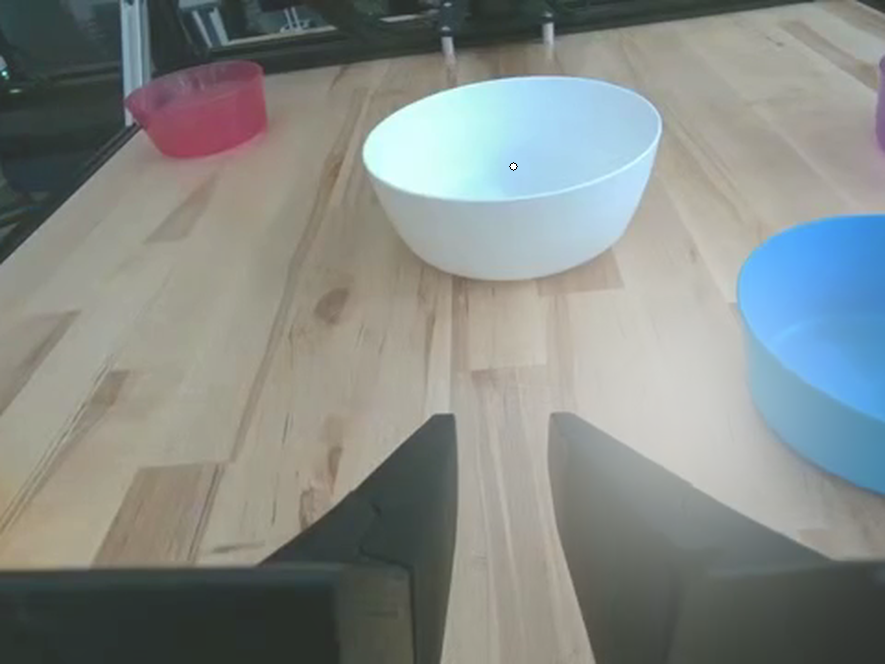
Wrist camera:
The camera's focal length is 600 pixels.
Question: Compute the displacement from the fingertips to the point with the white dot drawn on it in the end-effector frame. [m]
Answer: 0.034 right, 0.020 up, 0.316 forward

